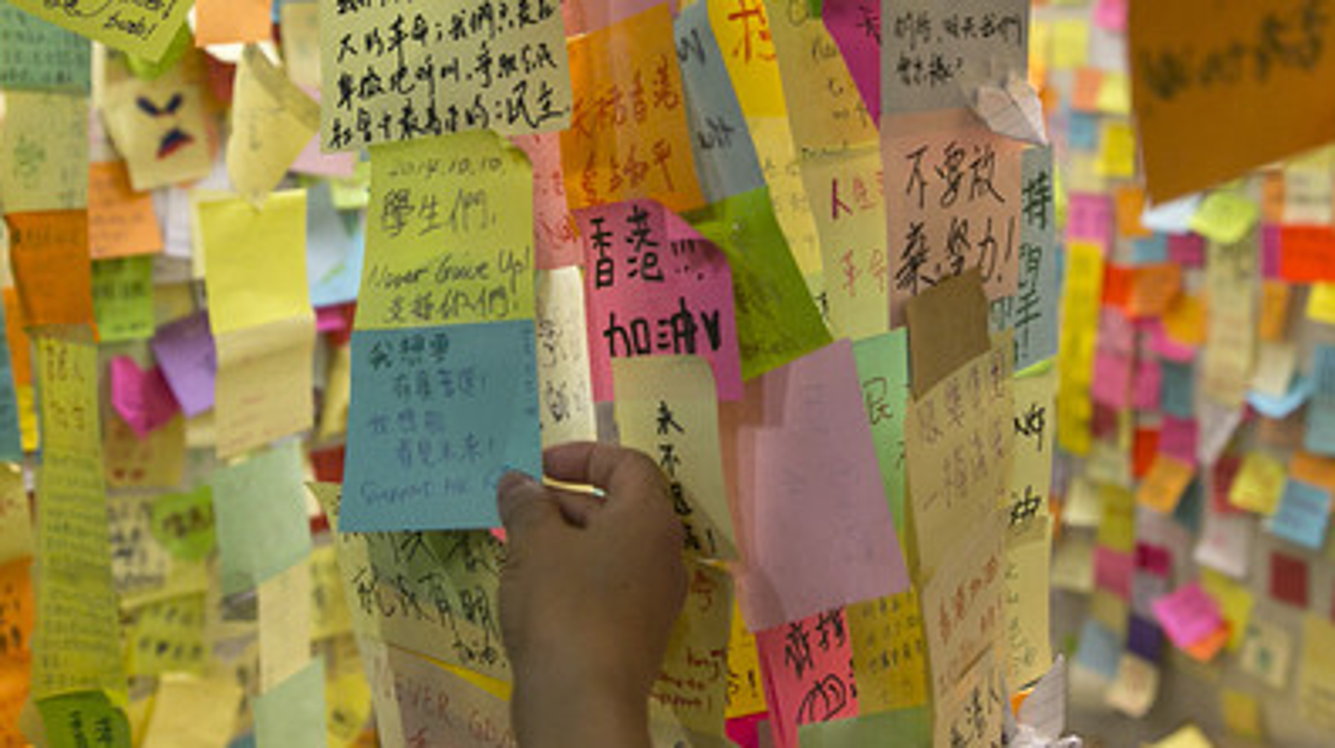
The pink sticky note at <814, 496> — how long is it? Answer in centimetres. 9.0
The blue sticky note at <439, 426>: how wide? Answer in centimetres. 7.7
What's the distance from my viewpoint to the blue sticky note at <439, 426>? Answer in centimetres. 64.8
